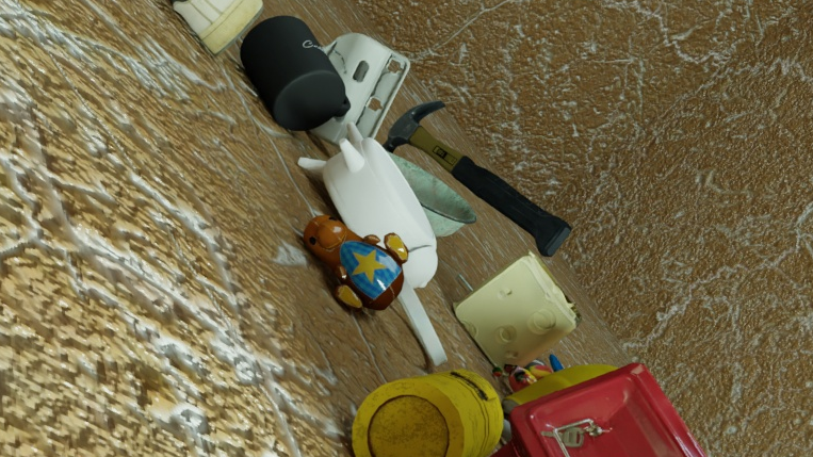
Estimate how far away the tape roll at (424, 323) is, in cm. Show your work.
Edge pixels: (402, 287), (441, 365)
True size ≈ 7.7 cm
Size in the image = √((441 − 402)² + (365 − 287)²) = 87 px
Focal length ≈ 980 px
Distance = focal length × true size / size in the image = 980 × 7.7 / 87 = 86.7 cm
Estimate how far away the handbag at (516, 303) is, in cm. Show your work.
Edge pixels: (477, 346), (558, 286)
True size ≈ 11.9 cm
Size in the image = √((558 − 477)² + (346 − 286)²) = 101 px
Distance = focal length × true size / size in the image = 980 × 11.9 / 101 = 115.5 cm
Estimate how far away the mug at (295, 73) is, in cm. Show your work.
Edge pixels: (259, 22), (322, 125)
True size ≈ 12.4 cm
Size in the image = √((322 − 259)² + (125 − 22)²) = 121 px
Distance = focal length × true size / size in the image = 980 × 12.4 / 121 = 100.4 cm
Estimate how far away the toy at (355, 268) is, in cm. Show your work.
Edge pixels: (307, 249), (408, 249)
True size ≈ 8.3 cm
Size in the image = 408 − 307 = 101 px
Distance = focal length × true size / size in the image = 980 × 8.3 / 101 = 80.5 cm
